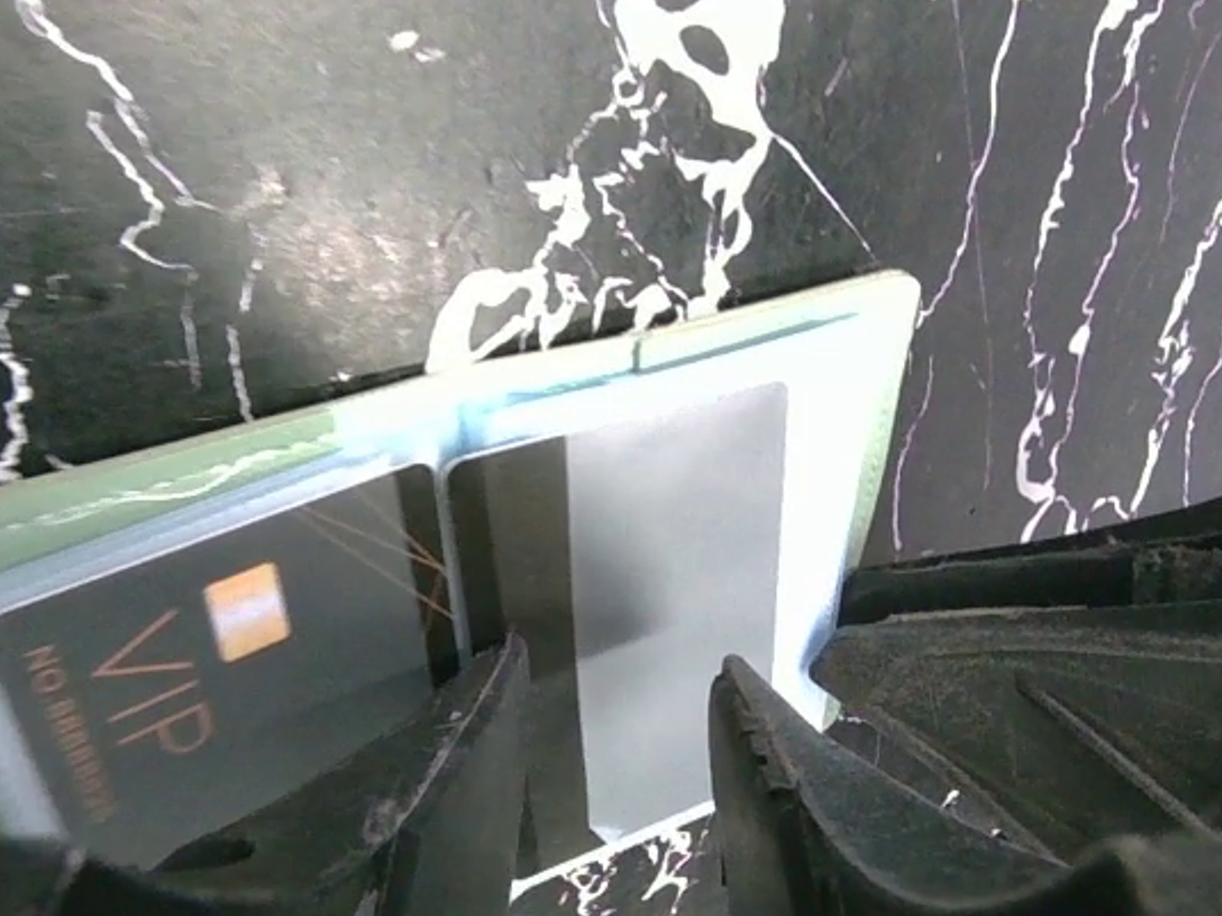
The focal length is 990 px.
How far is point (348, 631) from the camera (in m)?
0.128
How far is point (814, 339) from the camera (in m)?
0.159
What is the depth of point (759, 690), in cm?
12.5
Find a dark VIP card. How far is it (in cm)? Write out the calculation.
Pixel: (211, 670)
Edges: (30, 754), (447, 600)
Apparent size = sqrt((447 - 30)**2 + (754 - 600)**2) = 445 px
True size ~ 5.2 cm
Distance from the camera = focal length * true size / apparent size = 990 * 5.2 / 445 = 11.6 cm
